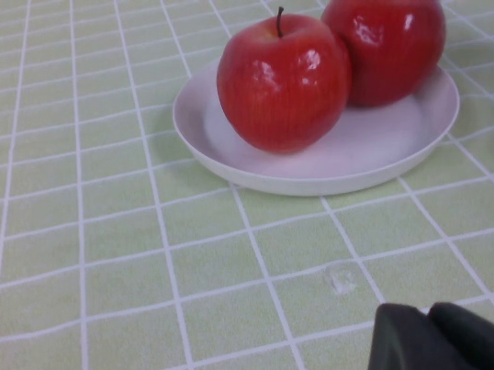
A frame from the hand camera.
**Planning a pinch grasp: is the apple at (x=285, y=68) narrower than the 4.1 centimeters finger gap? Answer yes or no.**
No.

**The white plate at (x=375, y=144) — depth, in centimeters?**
35.3 centimeters.

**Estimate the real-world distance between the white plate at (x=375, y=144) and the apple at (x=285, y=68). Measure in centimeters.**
8.9 centimeters.

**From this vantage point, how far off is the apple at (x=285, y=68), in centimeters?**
30.2 centimeters.

